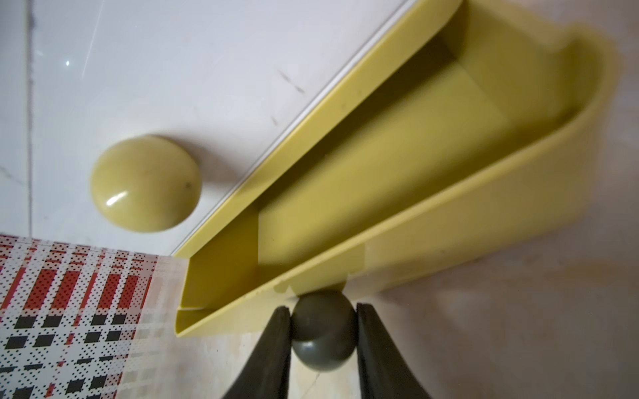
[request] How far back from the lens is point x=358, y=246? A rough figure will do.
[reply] about 3 inches
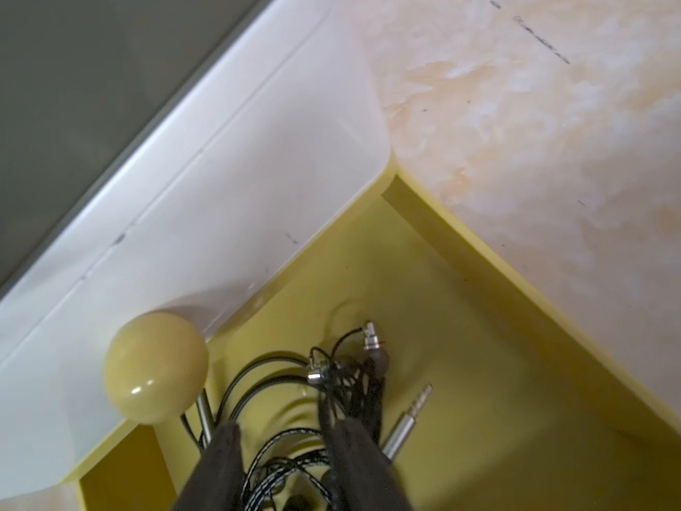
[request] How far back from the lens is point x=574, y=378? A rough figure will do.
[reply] about 6 inches
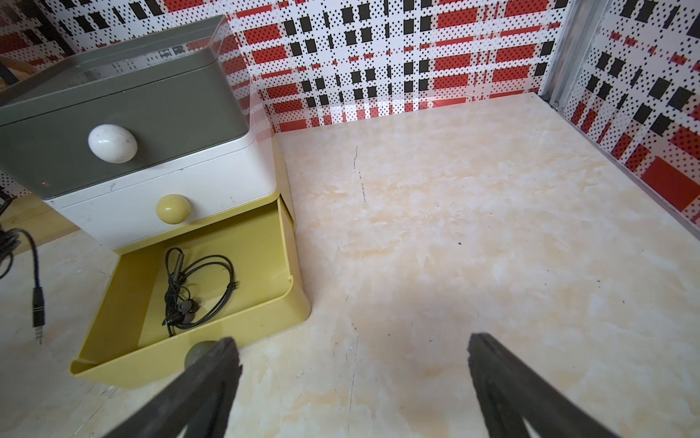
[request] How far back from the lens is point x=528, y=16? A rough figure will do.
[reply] about 17 inches
